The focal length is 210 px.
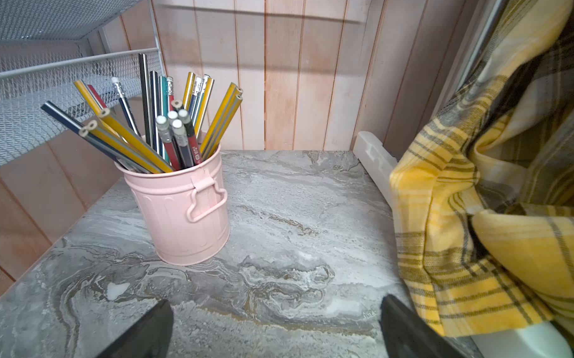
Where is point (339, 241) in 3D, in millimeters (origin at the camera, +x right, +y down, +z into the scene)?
(67, 77, 274)

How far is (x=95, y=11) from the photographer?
263mm

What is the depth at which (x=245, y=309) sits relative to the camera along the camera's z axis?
197 mm

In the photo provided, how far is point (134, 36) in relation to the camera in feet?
1.197

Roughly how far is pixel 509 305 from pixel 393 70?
394 millimetres

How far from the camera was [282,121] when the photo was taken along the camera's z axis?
45.9 centimetres

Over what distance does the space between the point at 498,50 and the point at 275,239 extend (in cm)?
29.3

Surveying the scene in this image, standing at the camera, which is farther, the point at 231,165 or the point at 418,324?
the point at 231,165

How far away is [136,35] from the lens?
365 mm

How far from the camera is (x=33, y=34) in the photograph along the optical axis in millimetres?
223

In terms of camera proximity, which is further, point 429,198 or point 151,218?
point 429,198

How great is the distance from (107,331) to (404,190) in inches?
12.46

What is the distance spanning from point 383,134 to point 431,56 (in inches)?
6.08

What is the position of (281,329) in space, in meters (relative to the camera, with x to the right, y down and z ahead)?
(-0.005, 0.128, 0.186)

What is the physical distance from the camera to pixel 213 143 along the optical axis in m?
0.208

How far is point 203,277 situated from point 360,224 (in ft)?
0.700

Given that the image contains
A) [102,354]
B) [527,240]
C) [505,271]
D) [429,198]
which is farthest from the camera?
[429,198]

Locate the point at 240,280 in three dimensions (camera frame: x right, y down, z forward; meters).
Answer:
(-0.050, 0.102, 0.221)

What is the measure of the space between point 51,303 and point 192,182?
0.178 metres

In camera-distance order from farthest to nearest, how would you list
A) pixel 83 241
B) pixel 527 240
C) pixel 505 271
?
pixel 83 241
pixel 505 271
pixel 527 240

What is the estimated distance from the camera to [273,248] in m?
0.257

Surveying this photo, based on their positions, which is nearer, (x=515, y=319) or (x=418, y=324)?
(x=418, y=324)

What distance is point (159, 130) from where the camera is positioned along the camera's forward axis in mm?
137
